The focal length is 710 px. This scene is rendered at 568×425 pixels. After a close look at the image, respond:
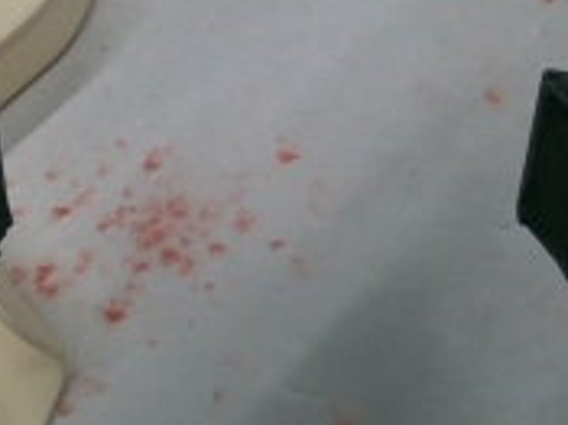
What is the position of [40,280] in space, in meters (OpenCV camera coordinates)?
(-0.056, 0.015, 0.158)

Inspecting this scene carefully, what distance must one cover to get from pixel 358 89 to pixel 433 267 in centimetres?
4.6

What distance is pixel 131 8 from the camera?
0.188 meters

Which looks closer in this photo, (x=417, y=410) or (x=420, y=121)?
(x=417, y=410)

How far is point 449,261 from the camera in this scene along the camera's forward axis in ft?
0.461

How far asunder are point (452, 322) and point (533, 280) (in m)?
0.017

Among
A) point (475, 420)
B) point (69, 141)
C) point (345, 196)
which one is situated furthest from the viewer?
point (69, 141)

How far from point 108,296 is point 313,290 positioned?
0.045 metres

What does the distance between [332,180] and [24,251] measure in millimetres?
74

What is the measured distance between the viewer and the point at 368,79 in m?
0.162

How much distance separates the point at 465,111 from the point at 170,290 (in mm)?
74

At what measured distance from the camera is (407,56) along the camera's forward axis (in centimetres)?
16.2

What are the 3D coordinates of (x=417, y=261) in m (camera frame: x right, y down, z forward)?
(0.026, 0.009, 0.142)

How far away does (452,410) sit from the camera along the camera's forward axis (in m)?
0.129

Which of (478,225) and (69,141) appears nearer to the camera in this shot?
(478,225)

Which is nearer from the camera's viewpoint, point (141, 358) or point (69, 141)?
point (141, 358)

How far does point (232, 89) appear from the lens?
6.66 inches

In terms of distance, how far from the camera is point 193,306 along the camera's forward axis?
148mm

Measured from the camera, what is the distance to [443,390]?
131mm

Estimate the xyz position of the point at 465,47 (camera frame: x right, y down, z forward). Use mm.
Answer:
(41, -37, 160)

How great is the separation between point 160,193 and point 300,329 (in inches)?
1.82

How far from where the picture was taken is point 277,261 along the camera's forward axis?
148 millimetres

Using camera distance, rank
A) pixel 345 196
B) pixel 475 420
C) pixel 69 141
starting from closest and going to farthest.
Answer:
pixel 475 420 → pixel 345 196 → pixel 69 141
